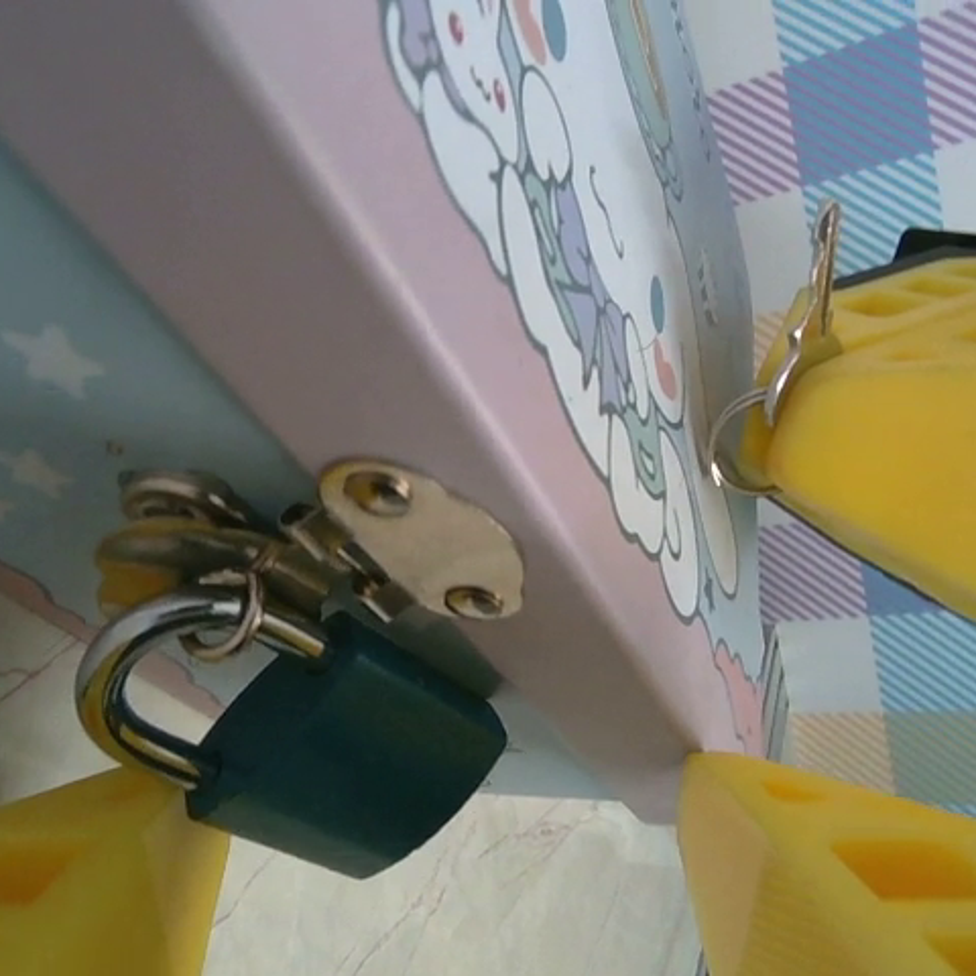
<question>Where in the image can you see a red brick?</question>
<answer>I don't see a red brick.</answer>
